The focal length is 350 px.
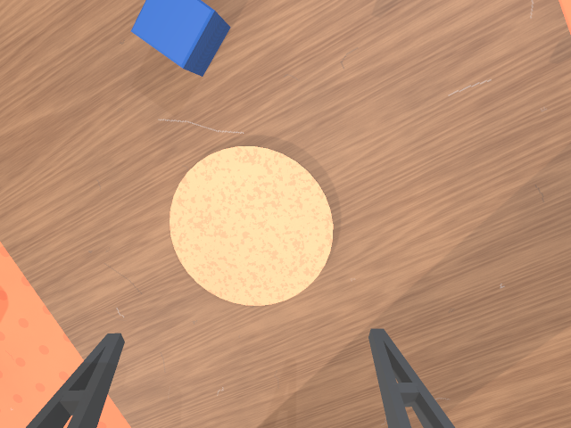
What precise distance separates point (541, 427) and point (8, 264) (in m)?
0.364

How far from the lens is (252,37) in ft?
0.599

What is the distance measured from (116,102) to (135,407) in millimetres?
212

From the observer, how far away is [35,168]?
21.4 cm

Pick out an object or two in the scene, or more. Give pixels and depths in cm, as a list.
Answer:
- block (182,31): 15.8 cm
- coaster (251,226): 20.4 cm

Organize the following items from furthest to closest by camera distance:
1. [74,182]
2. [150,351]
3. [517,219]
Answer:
[150,351] > [74,182] > [517,219]

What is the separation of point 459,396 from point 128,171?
0.249m

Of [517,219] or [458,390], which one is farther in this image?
[458,390]

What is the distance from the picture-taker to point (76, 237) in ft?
0.731

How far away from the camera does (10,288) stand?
239mm

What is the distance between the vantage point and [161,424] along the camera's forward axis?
252mm

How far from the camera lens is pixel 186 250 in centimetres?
21.2

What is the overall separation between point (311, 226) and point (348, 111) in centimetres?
6.6

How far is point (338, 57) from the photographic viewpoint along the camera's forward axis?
0.592 feet

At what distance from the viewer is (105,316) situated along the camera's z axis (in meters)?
0.235

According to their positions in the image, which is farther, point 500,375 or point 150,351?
point 150,351

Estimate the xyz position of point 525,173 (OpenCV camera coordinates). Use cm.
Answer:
(12.7, -2.2, 18.4)

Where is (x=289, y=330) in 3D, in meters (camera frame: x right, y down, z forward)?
(0.003, 0.075, 0.222)
